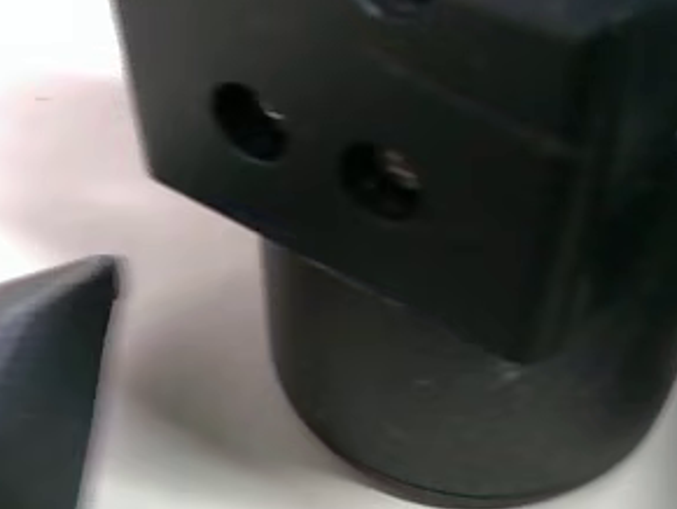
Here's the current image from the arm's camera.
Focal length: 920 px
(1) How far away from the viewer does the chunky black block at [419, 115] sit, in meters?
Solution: 0.053 m, roughly.
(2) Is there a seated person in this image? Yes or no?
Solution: No.
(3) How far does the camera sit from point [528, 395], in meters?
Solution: Roughly 0.079 m from the viewpoint.
